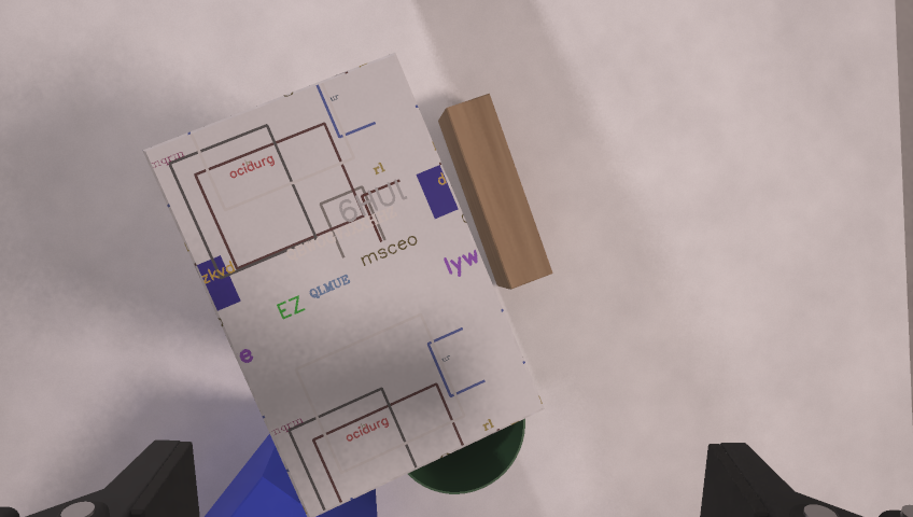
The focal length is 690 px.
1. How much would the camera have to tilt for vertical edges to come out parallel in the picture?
82°.
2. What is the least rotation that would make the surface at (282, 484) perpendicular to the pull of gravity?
89°.
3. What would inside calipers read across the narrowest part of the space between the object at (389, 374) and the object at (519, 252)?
4.2 centimeters.
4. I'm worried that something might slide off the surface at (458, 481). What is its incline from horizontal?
89°.
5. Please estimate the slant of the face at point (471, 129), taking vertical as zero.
90°.
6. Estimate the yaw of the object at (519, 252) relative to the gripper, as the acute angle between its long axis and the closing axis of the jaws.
70°.
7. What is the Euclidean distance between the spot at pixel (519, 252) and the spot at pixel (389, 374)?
22.9 centimeters.
